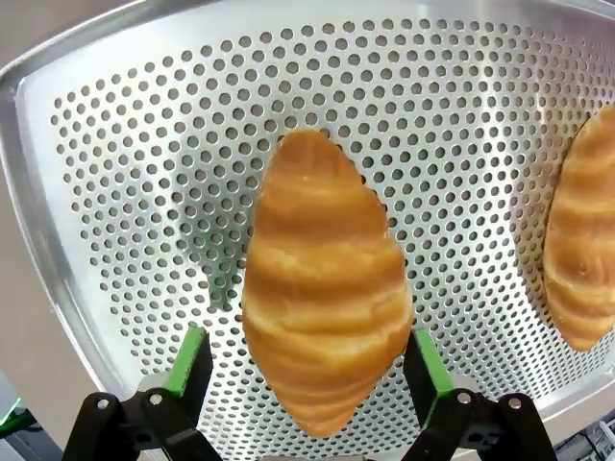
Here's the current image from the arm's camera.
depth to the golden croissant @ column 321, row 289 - 4.4 in.
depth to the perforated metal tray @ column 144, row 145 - 5.1 in.
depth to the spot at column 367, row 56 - 4.9 in.
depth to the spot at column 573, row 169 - 5.3 in.
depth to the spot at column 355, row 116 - 5.3 in.
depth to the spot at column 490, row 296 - 6.7 in.
